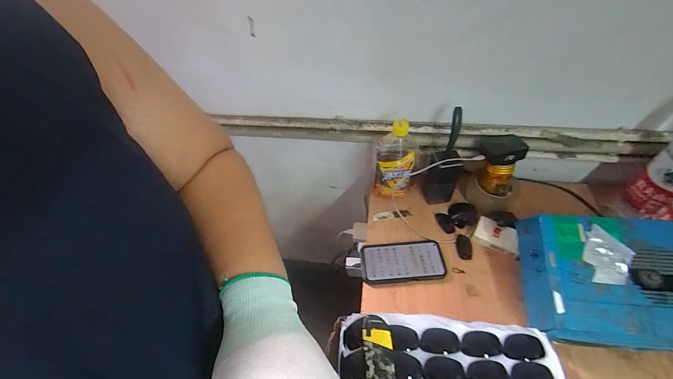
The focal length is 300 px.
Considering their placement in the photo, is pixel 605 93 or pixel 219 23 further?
pixel 605 93

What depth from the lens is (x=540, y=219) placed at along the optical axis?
19.49 inches

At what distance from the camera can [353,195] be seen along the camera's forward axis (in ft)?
2.93

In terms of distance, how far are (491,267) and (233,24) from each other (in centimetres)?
67.4

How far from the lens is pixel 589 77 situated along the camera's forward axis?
0.57 metres

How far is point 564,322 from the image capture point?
442 mm

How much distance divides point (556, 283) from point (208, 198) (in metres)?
0.52

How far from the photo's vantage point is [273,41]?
0.54 meters

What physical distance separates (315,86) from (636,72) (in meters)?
0.60

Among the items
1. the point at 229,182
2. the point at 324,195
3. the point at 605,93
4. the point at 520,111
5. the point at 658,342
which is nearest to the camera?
the point at 229,182

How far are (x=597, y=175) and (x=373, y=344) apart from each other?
0.69 meters

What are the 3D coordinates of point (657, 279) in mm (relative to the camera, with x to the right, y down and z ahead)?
(511, 143, 472)

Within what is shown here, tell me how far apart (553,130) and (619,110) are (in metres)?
0.14

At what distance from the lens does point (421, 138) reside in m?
0.66

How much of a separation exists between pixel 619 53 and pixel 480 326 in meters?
0.52

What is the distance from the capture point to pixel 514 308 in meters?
0.55

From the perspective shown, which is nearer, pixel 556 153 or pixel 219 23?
pixel 219 23

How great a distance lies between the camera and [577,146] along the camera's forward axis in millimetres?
631

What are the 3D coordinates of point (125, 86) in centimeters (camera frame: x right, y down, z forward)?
(-15.6, -7.6, 21.9)

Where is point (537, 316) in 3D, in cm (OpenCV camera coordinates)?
(31.9, 20.0, 46.9)

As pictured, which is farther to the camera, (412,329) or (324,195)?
(324,195)

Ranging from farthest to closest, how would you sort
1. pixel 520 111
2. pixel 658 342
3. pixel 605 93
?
pixel 520 111 > pixel 605 93 > pixel 658 342

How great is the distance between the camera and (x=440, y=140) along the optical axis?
65.7 cm
